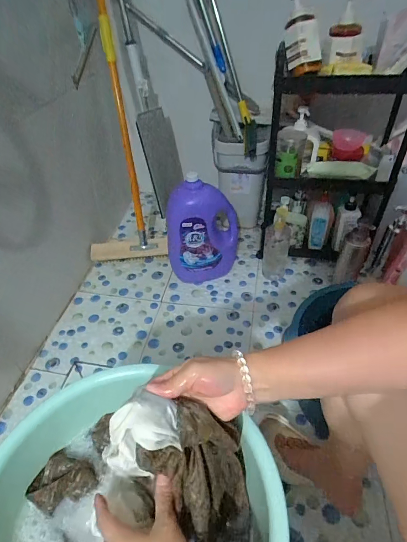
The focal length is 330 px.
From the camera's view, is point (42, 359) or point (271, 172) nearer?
point (42, 359)

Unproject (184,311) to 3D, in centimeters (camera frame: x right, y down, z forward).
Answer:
(-5.9, 12.6, 104.1)

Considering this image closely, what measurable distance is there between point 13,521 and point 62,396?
147mm

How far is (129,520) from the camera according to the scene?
360 mm

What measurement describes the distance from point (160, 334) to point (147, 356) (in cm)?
7.9

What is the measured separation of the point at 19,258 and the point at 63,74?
57.8cm

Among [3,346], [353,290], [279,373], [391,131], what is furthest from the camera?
[391,131]

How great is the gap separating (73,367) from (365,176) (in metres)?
0.943

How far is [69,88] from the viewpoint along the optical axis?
1.054 m

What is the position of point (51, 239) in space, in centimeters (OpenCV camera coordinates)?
(-48.4, -10.1, 106.7)

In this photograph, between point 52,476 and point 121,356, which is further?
point 121,356

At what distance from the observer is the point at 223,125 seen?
1145 mm

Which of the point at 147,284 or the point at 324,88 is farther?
the point at 147,284

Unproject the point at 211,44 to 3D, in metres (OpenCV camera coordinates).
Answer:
(0.023, -0.664, 0.979)

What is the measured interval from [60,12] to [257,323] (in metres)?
0.985

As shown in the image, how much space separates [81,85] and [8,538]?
1.116 meters

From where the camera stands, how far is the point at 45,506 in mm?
417

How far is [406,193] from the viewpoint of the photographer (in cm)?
110.4

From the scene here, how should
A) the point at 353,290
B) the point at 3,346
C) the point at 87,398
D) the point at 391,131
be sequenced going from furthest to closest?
1. the point at 391,131
2. the point at 3,346
3. the point at 87,398
4. the point at 353,290

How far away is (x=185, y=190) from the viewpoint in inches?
36.13

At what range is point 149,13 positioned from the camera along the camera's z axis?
1.066 metres

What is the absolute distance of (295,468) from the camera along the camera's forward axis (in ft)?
2.245

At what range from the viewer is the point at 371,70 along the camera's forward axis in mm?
874
